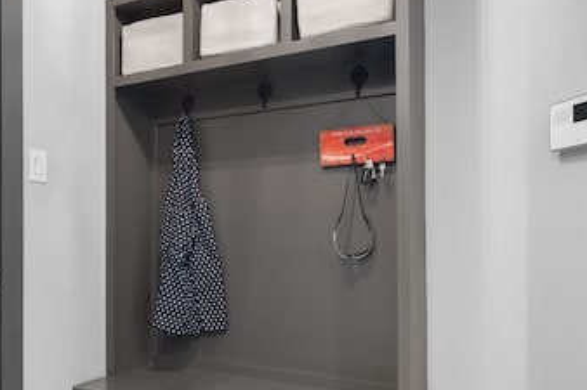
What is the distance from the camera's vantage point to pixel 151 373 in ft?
6.95

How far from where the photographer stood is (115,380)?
200cm

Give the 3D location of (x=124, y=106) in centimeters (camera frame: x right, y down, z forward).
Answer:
(-75, -38, 219)

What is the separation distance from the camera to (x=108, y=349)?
6.78ft

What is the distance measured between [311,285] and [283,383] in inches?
16.6

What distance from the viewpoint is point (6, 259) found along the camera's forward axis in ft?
5.47

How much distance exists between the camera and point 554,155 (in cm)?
166

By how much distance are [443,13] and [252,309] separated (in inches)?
53.9

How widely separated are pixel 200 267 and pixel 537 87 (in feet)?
4.63

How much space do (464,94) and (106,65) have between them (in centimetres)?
146

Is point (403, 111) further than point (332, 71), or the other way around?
point (332, 71)

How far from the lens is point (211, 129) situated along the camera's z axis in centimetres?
225

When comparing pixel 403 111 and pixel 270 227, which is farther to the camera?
pixel 270 227

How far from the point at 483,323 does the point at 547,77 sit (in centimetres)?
84

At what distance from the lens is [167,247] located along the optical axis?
2122 mm

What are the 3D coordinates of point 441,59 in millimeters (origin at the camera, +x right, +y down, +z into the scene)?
(529, -481, 1904)

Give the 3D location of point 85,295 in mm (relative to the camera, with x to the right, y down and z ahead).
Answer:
(-868, 422, 1993)

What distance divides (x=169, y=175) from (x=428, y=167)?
1151mm

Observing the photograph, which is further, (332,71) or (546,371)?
(332,71)

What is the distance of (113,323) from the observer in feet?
6.79

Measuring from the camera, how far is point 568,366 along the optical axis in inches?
61.7
